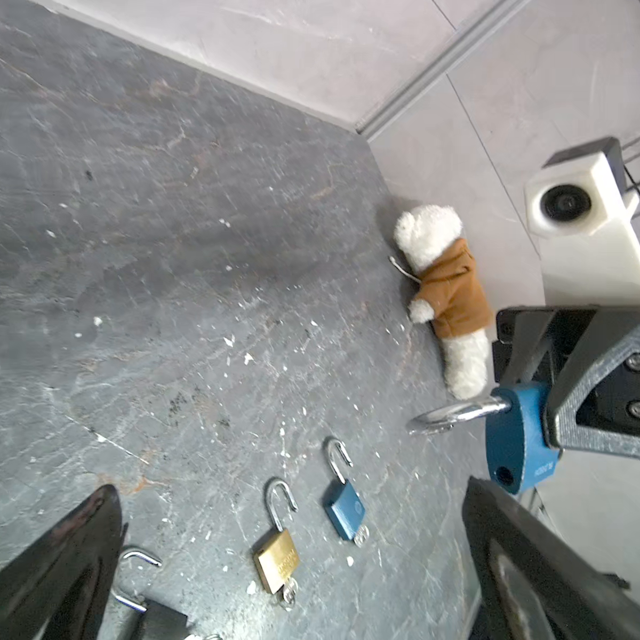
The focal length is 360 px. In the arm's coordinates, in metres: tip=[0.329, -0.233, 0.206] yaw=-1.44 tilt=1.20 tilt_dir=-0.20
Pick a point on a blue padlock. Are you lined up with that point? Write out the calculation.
Blue padlock: pixel (343, 505)
Going straight down, the gripper lands at: (87, 547)
Error right in the image ≈ 0.213 m
Error up in the image ≈ 0.037 m
Image right, in the arm's axes = (cos(yaw), sin(yaw)) = (cos(-1.44), sin(-1.44)) = (0.130, -0.991)
Image up, in the arm's axes = (-sin(yaw), cos(yaw)) = (0.991, 0.130)
Move = error right × image right + error up × image up = 0.213 × (0.130, -0.991) + 0.037 × (0.991, 0.130) = (0.064, -0.206) m
Goal = tip + move = (0.329, -0.233) + (0.064, -0.206) = (0.393, -0.439) m
Length of the move = √(0.064² + (-0.206)²) = 0.216 m
Lined up (within 0.02 m)? 0.216 ≥ 0.02, so no
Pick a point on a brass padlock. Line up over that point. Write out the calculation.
Brass padlock: pixel (276, 558)
Going straight down, the gripper lands at: (87, 547)
Error right in the image ≈ 0.137 m
Error up in the image ≈ -0.003 m
Image right, in the arm's axes = (cos(yaw), sin(yaw)) = (cos(-1.44), sin(-1.44)) = (0.130, -0.991)
Image up, in the arm's axes = (-sin(yaw), cos(yaw)) = (0.991, 0.130)
Move = error right × image right + error up × image up = 0.137 × (0.130, -0.991) + (-0.003) × (0.991, 0.130) = (0.015, -0.136) m
Goal = tip + move = (0.329, -0.233) + (0.015, -0.136) = (0.344, -0.369) m
Length of the move = √(0.015² + (-0.136)²) = 0.137 m
Lined up before the move (within 0.02 m)? 0.137 ≥ 0.02, so no
